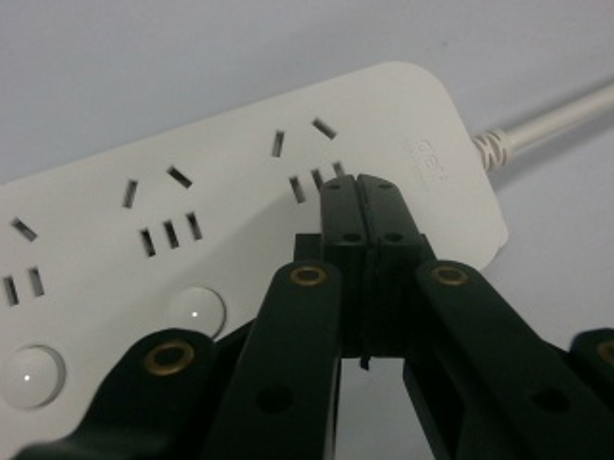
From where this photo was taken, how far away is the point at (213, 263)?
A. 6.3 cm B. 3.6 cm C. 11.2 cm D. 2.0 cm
C

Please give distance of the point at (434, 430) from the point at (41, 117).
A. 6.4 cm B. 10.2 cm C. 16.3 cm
C

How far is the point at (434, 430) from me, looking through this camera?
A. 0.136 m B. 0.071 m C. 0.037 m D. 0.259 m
B

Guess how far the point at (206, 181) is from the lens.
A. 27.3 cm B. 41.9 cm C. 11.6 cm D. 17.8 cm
C

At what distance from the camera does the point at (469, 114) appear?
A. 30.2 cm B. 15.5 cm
B

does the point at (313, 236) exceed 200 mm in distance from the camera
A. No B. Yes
A

